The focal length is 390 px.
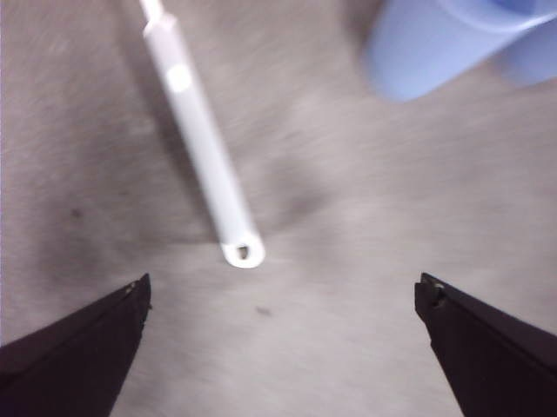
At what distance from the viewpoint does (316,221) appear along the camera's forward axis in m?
0.259

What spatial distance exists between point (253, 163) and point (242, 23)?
0.109m

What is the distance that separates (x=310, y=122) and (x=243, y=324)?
0.469 ft

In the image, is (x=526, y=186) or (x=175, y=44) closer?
(x=175, y=44)

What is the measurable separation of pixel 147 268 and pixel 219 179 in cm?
6.7

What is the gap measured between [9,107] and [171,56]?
10.1 centimetres

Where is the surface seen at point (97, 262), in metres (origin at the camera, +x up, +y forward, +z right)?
(-0.031, 0.226, -0.107)

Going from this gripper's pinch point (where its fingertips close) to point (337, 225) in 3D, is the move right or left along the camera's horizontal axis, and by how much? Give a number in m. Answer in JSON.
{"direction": "right", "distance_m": 0.035}

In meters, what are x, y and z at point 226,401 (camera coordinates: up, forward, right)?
(-0.109, 0.223, -0.033)

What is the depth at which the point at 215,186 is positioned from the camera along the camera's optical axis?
239 mm

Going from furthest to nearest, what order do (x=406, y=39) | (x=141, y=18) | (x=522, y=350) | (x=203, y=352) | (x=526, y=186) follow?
(x=526, y=186), (x=141, y=18), (x=406, y=39), (x=203, y=352), (x=522, y=350)

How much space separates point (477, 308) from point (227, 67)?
231 millimetres

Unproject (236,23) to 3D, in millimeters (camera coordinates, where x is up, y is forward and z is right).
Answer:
(134, 287, -35)

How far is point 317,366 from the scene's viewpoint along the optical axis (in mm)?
237

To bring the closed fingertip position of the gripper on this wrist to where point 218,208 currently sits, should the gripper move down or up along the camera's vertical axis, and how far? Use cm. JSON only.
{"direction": "up", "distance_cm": 2.7}

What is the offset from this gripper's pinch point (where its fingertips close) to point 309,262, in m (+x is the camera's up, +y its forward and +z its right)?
(-0.007, 0.119, 0.016)

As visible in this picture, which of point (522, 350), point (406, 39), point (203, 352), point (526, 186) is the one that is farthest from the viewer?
point (526, 186)

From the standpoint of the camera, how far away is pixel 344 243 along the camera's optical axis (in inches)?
10.21

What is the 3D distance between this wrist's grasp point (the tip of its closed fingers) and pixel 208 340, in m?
0.116

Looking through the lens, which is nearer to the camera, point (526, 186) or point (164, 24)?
point (164, 24)

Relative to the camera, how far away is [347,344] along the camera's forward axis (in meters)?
0.244

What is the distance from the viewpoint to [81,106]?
0.247 meters

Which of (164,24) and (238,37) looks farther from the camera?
(238,37)

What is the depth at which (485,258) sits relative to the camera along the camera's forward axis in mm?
278

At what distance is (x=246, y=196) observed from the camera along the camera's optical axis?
25.4 centimetres

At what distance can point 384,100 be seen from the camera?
0.970ft

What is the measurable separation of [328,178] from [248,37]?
118 millimetres
